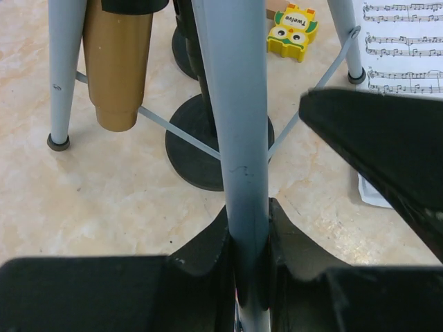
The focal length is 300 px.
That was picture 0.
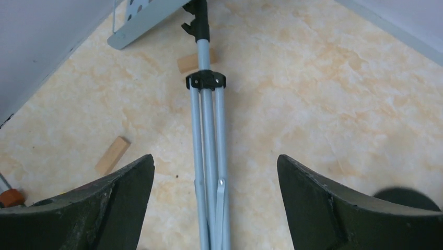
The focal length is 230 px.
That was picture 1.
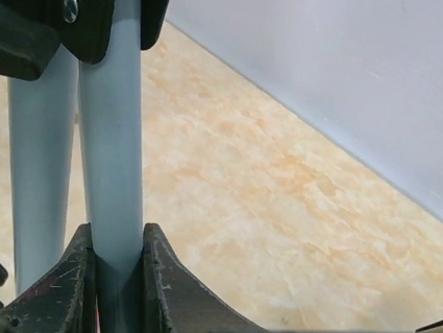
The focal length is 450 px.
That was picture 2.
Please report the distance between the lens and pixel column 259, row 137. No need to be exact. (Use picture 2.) 591 mm
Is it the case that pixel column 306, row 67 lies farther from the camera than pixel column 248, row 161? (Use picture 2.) yes
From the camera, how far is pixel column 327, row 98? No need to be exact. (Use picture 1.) 401 mm
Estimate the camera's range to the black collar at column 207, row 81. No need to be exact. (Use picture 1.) 341 mm
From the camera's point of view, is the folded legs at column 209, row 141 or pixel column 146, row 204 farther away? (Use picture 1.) the folded legs at column 209, row 141
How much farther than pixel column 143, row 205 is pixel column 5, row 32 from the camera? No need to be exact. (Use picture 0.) 105 mm
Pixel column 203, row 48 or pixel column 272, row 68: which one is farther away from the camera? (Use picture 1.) pixel column 272, row 68
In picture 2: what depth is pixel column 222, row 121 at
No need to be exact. 595 mm
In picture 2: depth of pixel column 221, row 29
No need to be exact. 733 mm
